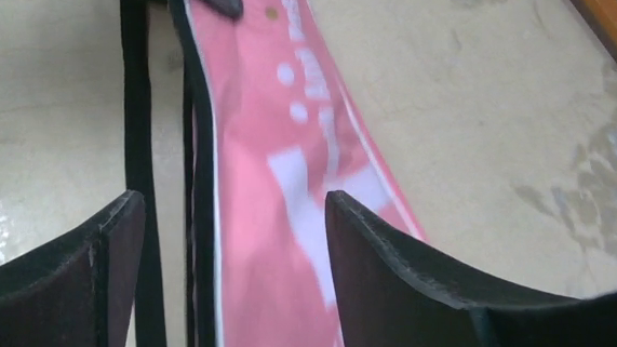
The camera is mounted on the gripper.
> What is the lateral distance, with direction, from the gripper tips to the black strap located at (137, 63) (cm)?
7.2 to the left
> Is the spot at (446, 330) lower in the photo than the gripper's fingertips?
yes
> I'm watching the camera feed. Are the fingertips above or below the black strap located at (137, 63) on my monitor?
below
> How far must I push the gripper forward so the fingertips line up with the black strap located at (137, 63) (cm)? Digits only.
17.7
